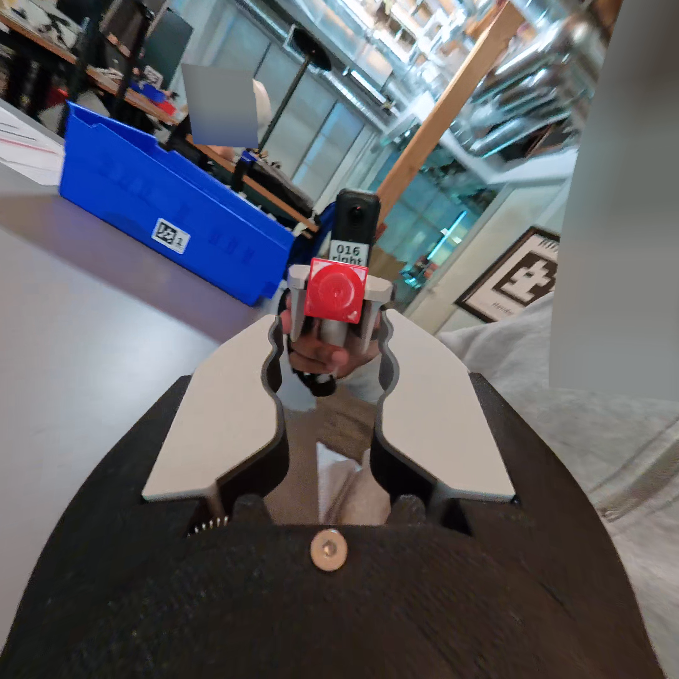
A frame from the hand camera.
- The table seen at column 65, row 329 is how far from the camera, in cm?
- 21.7 centimetres
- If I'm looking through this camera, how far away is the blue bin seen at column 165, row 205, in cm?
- 37.9 centimetres
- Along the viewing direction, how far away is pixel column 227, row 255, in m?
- 0.412 metres
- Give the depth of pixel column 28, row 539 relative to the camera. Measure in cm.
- 12.3 centimetres
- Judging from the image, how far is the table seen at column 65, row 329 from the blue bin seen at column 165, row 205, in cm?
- 22.8 centimetres
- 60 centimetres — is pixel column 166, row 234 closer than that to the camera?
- Yes
